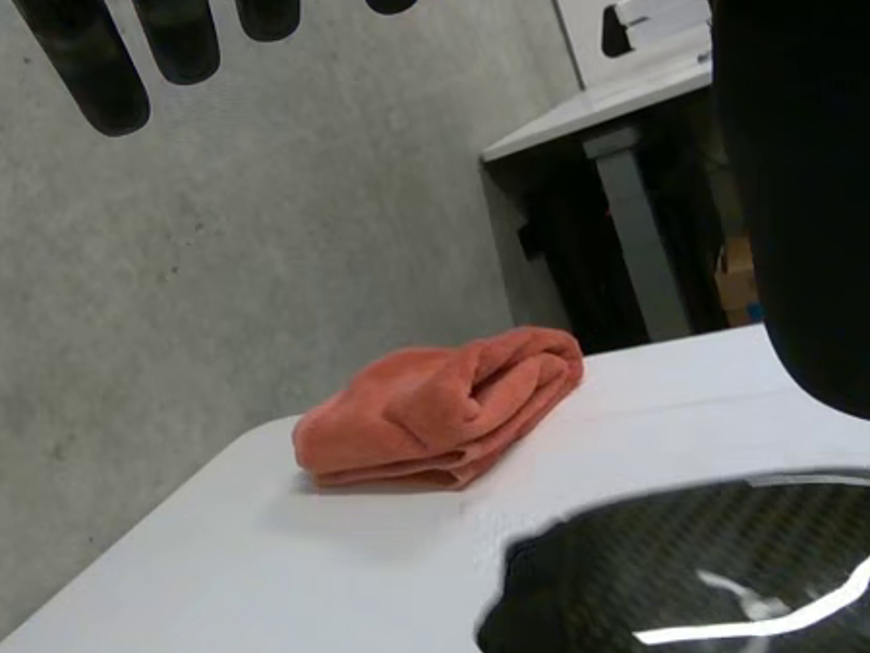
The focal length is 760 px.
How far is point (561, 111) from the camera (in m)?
2.025
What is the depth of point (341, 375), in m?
1.107
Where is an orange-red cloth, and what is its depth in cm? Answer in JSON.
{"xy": [426, 414], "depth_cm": 54.8}
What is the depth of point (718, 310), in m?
1.792
